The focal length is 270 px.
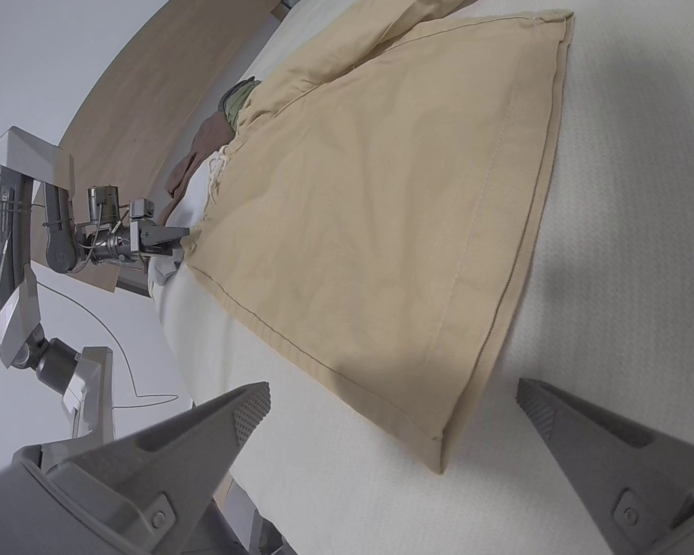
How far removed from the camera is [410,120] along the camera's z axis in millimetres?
136

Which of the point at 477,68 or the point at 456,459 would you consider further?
the point at 477,68

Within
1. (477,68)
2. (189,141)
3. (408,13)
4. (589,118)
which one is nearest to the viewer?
(589,118)

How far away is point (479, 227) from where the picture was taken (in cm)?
9.7

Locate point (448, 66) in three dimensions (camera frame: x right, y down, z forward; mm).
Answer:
(59, -131, 129)

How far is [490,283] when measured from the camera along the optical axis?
89mm

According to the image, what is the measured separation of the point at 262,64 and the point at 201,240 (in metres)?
0.69

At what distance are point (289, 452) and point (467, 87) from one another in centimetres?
23.5

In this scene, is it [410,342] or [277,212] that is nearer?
[410,342]

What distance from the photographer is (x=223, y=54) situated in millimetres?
878

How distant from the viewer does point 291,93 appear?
26.3 cm

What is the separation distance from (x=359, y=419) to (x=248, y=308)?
0.12 meters

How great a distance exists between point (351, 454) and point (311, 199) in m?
0.15

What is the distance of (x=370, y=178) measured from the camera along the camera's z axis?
0.15 m

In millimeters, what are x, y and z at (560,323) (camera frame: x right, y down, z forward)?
(71, 17, 73)

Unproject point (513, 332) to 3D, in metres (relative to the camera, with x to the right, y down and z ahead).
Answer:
(0.059, 0.021, 0.084)

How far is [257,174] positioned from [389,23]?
19.2 centimetres

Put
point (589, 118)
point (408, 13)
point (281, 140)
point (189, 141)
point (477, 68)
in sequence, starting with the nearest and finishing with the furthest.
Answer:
point (589, 118), point (477, 68), point (408, 13), point (281, 140), point (189, 141)

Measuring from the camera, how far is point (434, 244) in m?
0.11

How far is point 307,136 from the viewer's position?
21.3 centimetres

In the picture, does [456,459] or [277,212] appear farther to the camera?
[277,212]

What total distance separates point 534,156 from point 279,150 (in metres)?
0.23

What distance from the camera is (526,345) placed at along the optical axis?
80 mm
